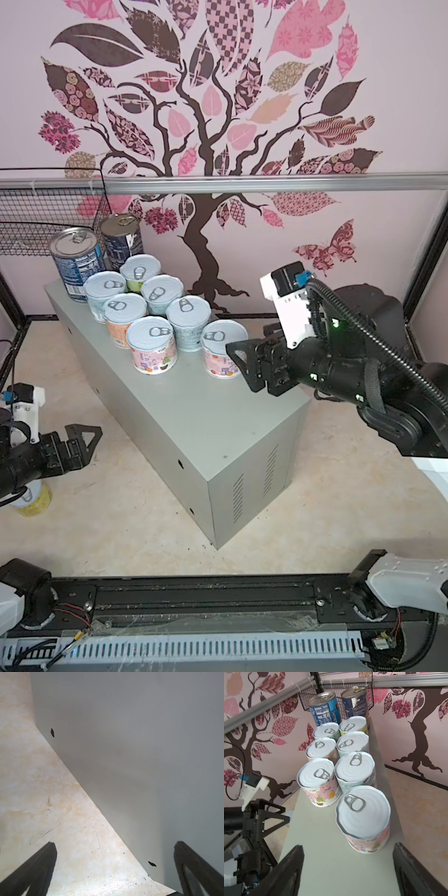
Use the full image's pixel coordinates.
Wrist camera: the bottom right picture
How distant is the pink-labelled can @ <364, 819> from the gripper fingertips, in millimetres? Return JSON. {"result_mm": 69}
